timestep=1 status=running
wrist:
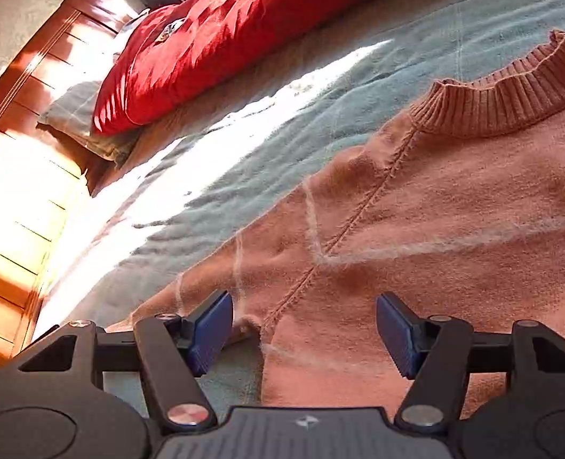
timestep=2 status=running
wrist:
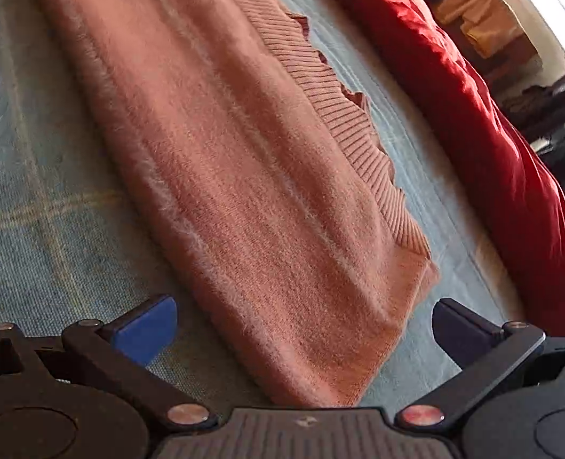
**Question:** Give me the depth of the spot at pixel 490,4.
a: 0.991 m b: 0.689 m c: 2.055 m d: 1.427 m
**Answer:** d

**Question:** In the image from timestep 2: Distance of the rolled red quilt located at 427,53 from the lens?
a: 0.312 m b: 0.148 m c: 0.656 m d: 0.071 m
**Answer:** c

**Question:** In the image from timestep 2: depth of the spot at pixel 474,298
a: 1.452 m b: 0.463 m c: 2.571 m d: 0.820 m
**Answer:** b

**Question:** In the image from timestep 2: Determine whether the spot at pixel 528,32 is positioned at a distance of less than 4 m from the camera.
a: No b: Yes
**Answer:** b

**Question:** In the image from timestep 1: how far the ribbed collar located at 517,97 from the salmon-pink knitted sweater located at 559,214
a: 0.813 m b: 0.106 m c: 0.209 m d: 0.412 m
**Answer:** b

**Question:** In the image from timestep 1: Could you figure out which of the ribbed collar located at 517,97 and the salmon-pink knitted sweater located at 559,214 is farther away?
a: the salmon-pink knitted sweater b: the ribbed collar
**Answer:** b

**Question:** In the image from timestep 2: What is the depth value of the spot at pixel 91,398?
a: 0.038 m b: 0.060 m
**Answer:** b

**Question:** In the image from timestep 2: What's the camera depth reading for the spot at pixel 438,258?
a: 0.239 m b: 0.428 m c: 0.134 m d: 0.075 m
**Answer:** b

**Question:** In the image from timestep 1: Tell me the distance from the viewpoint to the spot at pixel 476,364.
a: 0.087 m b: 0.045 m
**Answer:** a

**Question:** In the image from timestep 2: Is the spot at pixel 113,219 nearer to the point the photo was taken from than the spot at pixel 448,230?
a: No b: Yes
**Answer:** b

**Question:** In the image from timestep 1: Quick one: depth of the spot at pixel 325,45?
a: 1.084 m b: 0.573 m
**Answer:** b

